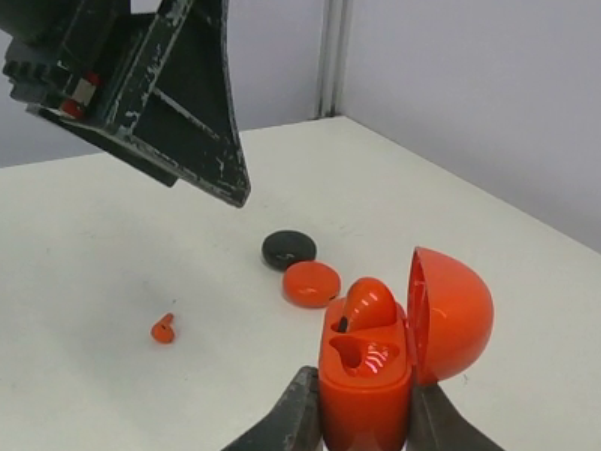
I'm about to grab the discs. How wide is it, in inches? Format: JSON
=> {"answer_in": 1.9}
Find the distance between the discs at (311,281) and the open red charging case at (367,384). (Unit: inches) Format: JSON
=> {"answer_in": 14.6}
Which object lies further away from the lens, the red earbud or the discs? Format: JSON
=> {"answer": "discs"}
